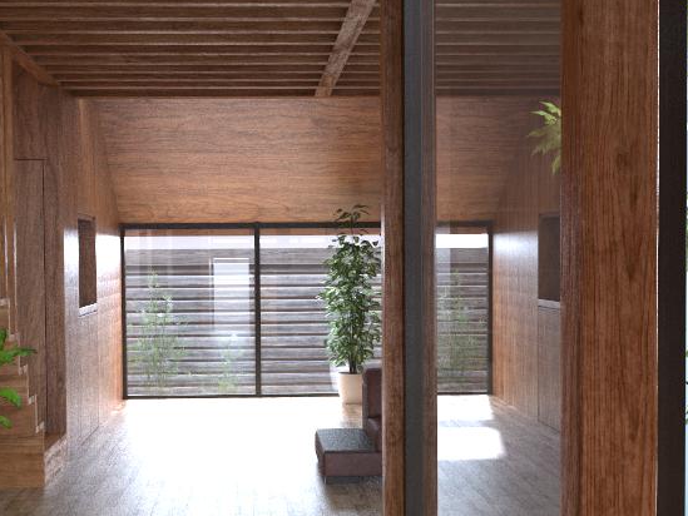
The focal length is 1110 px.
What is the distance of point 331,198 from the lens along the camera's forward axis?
31.4 feet

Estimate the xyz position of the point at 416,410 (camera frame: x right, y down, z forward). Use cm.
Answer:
(22, 47, 344)

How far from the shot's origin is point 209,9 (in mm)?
4897

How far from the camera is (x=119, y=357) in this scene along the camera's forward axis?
31.2 ft

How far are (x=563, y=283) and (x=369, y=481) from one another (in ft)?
15.5

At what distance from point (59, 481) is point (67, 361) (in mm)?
912

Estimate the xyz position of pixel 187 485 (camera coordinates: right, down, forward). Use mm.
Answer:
(-855, 1243, 5997)

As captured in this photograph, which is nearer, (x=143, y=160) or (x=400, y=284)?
(x=400, y=284)

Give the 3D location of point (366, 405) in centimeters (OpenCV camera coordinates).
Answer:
(13, 88, 658)

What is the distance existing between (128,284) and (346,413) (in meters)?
2.38

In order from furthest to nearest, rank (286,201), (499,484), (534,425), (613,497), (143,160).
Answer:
(286,201), (143,160), (499,484), (534,425), (613,497)

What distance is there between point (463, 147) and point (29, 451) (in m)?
4.05

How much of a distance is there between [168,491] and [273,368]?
4.04 meters

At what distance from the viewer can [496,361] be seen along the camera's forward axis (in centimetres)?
232

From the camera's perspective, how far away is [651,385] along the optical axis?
1457 millimetres

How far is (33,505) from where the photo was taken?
18.0 feet

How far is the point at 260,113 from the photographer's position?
851cm

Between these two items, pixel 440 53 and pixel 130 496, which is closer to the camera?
pixel 440 53

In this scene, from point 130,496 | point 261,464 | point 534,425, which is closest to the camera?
point 534,425

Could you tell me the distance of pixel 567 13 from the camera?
4.98 ft

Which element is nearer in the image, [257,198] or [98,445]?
[98,445]

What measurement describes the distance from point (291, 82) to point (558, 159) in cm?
513

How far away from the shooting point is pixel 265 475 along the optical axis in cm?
628
